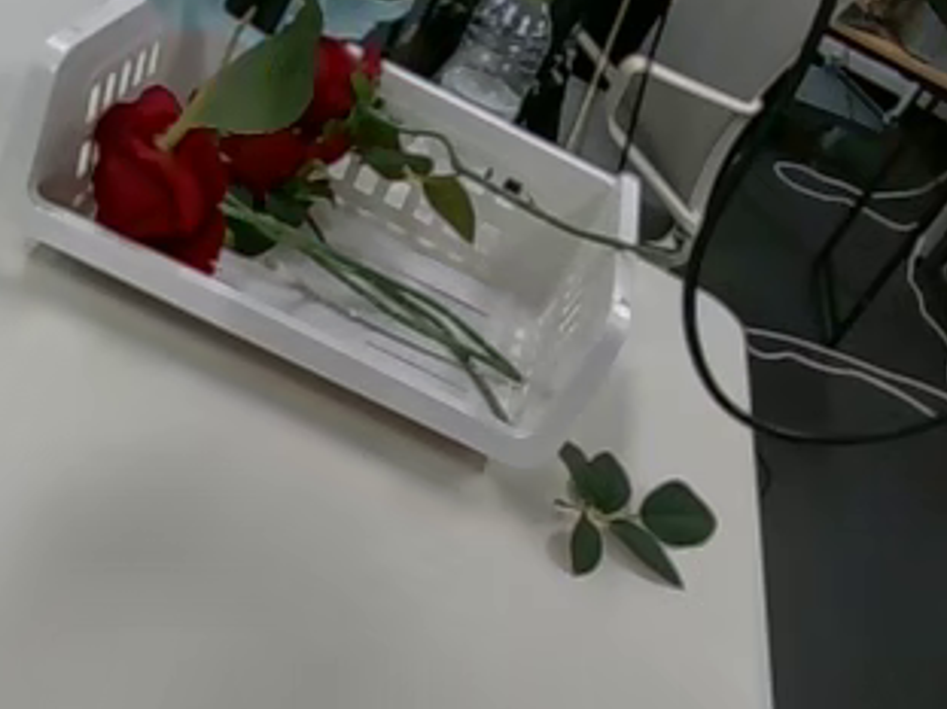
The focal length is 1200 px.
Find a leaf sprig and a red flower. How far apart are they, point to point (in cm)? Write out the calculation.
Leaf sprig: pixel (601, 494), depth ~ 75.6 cm
Red flower: pixel (181, 202), depth ~ 69.7 cm
Difference in the image plane ~ 30.7 cm
Depth difference = 75.6 - 69.7 = 5.9 cm
Distance = sqrt(difference in the image plane**2 + depth difference**2) = sqrt(30.7**2 + 5.9**2) = 31.3 cm
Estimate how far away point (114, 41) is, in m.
0.73
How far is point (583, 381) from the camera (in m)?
0.69
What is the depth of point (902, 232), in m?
3.90
